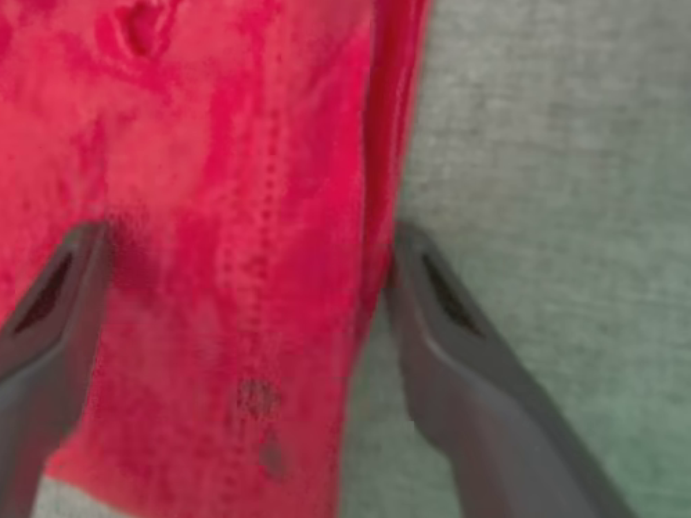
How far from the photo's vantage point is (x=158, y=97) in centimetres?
9.7

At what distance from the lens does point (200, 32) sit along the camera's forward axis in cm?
9.4

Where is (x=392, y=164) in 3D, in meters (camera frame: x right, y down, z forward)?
(0.006, -0.013, 0.095)

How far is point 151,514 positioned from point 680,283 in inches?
3.34

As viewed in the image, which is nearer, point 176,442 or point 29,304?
point 29,304

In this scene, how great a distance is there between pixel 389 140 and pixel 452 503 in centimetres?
5.2

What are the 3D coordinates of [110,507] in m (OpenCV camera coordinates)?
(-0.039, 0.041, 0.111)

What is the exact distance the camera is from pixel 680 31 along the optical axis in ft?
0.29

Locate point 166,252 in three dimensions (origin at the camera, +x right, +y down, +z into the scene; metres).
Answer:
(-0.027, -0.001, 0.101)

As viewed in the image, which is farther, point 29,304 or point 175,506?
point 175,506

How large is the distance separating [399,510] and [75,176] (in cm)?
7.0

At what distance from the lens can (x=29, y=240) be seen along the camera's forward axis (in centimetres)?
10.5

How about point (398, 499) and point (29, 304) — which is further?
point (398, 499)

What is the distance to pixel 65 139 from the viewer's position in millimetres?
100

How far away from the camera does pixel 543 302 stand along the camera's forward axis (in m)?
0.10

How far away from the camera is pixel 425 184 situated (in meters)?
0.10

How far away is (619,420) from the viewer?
9.7cm

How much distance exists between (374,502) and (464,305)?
3.5cm

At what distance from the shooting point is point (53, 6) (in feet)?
0.32

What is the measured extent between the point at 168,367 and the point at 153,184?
29 millimetres
